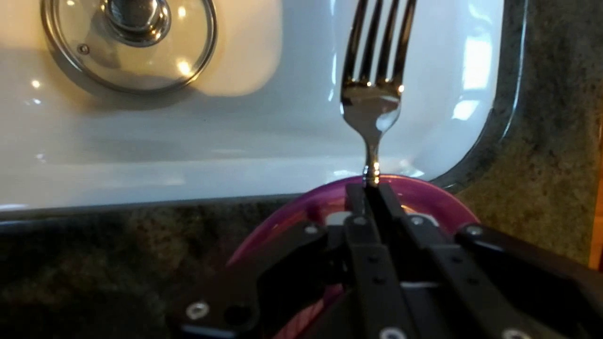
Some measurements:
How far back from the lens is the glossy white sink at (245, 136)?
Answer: The camera sees the glossy white sink at (245, 136) at a depth of 370 millimeters.
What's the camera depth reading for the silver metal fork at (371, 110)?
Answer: The silver metal fork at (371, 110) appears at a camera distance of 159 millimeters.
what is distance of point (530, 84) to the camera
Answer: Point (530, 84) is at a depth of 229 millimeters.
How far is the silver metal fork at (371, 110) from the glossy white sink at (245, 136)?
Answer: The 3D distance between the silver metal fork at (371, 110) and the glossy white sink at (245, 136) comes to 231 millimeters.
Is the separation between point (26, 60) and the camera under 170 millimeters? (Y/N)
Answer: N
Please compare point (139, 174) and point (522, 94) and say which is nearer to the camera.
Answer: Of point (139, 174) and point (522, 94), nearest the camera position is point (139, 174).
